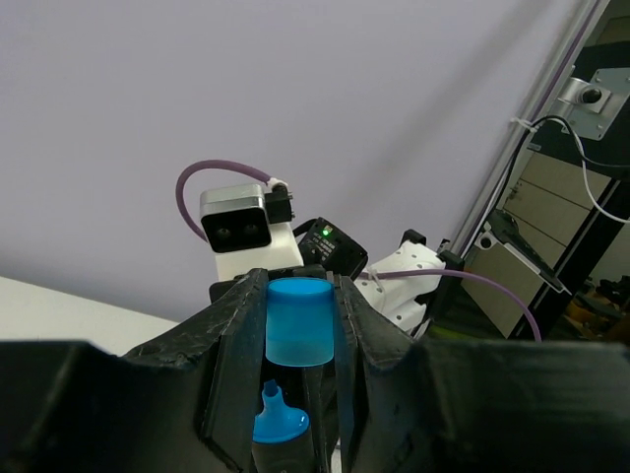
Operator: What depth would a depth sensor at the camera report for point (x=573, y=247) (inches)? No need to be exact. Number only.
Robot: 110
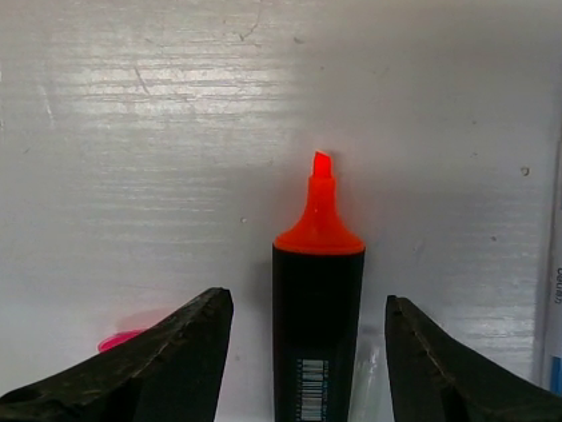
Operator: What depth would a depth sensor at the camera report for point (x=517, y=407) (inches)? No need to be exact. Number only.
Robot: 3
